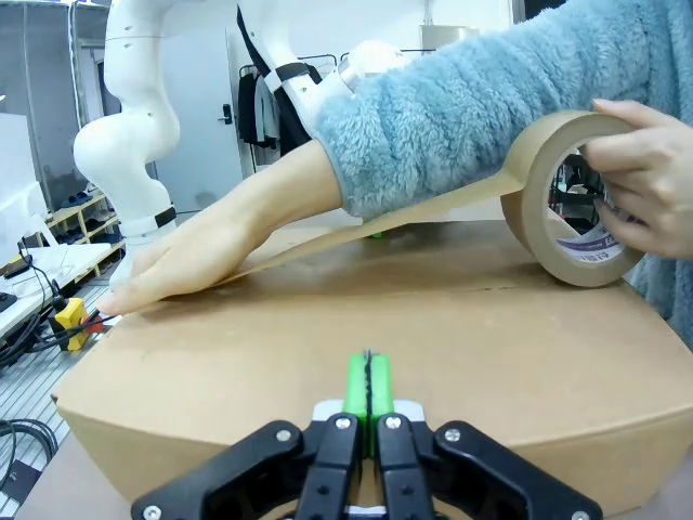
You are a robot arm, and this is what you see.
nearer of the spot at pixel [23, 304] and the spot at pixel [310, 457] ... The spot at pixel [310, 457].
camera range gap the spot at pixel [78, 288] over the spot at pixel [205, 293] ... 612 mm.
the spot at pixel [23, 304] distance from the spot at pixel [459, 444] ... 999 mm.
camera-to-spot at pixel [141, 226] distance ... 642 mm.
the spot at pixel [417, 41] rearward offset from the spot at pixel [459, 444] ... 3102 mm.
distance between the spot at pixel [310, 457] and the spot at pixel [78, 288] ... 1042 mm.
